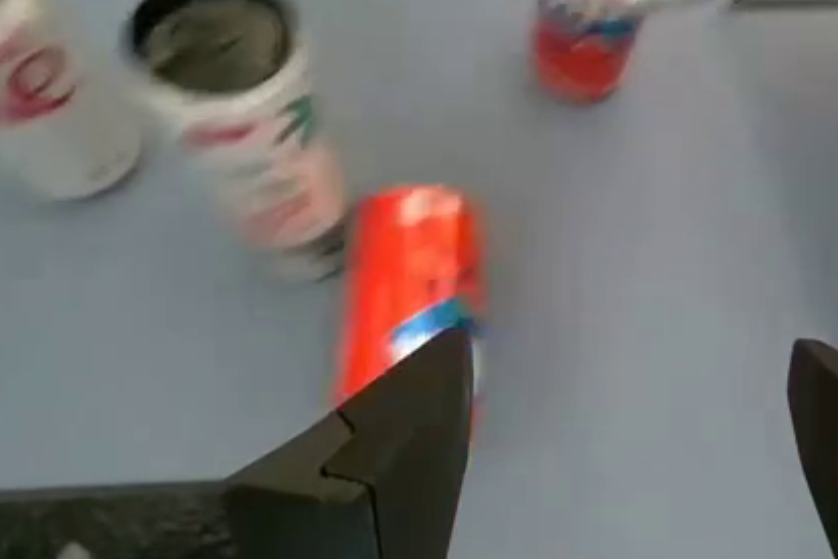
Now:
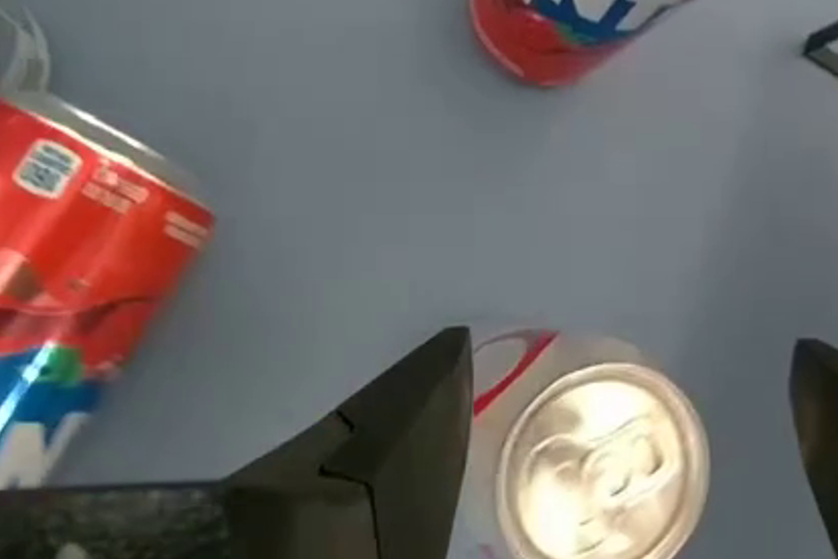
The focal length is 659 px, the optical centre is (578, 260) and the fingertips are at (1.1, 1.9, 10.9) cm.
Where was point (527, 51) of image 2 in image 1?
[585, 71]
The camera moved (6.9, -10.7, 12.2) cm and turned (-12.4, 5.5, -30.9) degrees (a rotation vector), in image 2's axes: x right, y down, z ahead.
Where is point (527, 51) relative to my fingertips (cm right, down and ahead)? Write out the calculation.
In image 1: (585, 71)
Lens distortion: small
With the camera's turn undone = (585, 71) rotated by (12.4, -5.5, 30.9) degrees = (667, -71)
Parallax in x = 667 - 527 = 140 px
Pixels from centre = 667 - 578 = 89 px
Depth = (focal length · move right - pixels from centre · move ahead) / parallax = (659 · 6.9 - 89 · 12.2) / 140 = (4547.1 - 1085.8) / 140 = 3461.3 / 140 = 24.7 cm
Right of the camera = (x - centre x) · depth / focal length = (527 - 578) · 24.7 / 659 = -1.9 cm
Down from the camera = (y - centre y) · depth / focal length = (51 - 260) · 24.7 / 659 = -7.8 cm
From the fingertips = (right, down, depth) - fingertips = (-1.9, -7.8, 24.7) - (1.1, 1.9, 10.9) = (-3.0, -9.7, 13.8) cm
Between the fingers? no
